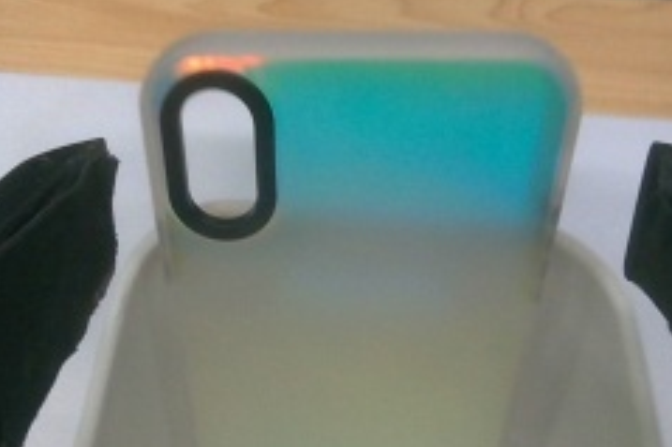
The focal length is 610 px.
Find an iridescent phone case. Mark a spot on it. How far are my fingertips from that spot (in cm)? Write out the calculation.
Where the fingertips would meet: at (356, 174), depth ≈ 11.2 cm
Iridescent phone case: at (352, 288), depth ≈ 12.0 cm
Ahead = object depth - fingertip depth = 12.0 - 11.2 = 0.8 cm
Right of the fingertips ≈ 0.0 cm
Down from the fingertips ≈ 2.3 cm
Straight-line distance = √(ahead² + right² + down²) = √(0.8² + 0.0² + 2.3²) = 2.4 cm
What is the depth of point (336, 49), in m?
0.098
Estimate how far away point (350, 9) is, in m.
0.322
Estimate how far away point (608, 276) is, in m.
0.118
